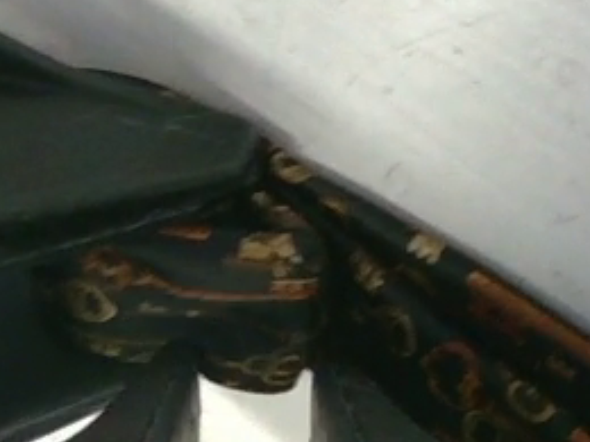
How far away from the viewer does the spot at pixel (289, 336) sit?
The camera is separated from the spot at pixel (289, 336) by 0.137 m.

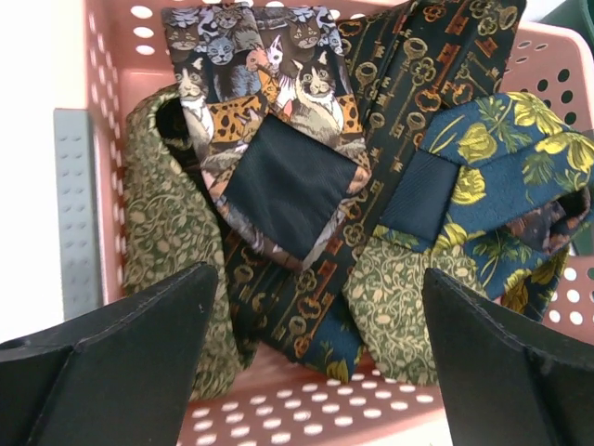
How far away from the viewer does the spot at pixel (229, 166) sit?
The camera is separated from the spot at pixel (229, 166) by 0.163 m.

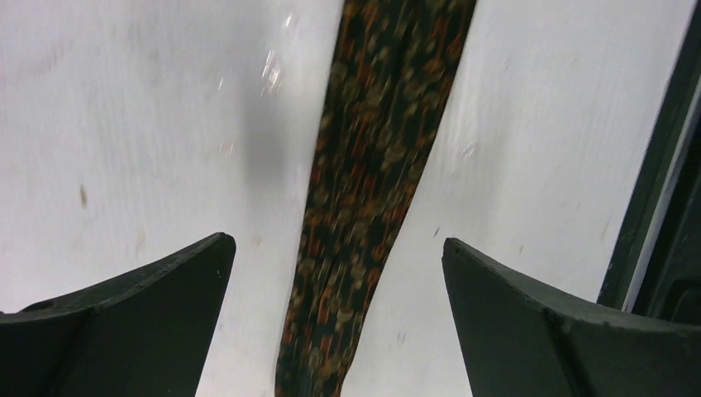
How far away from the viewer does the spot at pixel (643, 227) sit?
The camera is separated from the spot at pixel (643, 227) by 0.235 m.

